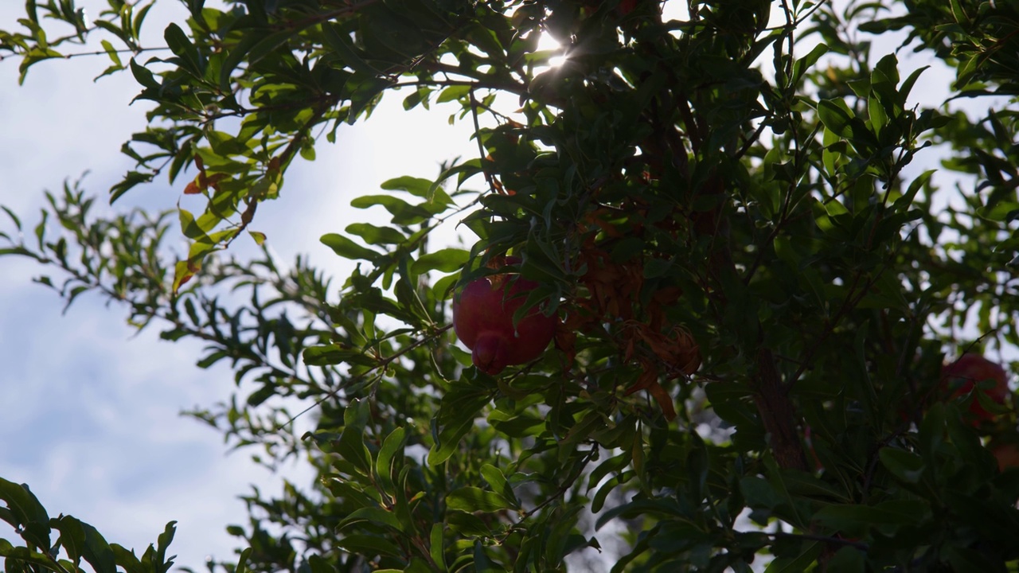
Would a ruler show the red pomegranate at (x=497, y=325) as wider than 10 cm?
No

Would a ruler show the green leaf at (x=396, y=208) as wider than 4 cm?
No

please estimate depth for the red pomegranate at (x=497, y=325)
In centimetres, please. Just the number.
70.4

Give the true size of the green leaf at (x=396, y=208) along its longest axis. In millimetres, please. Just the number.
69

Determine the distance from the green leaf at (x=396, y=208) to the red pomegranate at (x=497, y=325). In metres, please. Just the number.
0.136

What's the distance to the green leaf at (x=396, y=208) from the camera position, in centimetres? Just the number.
77.4

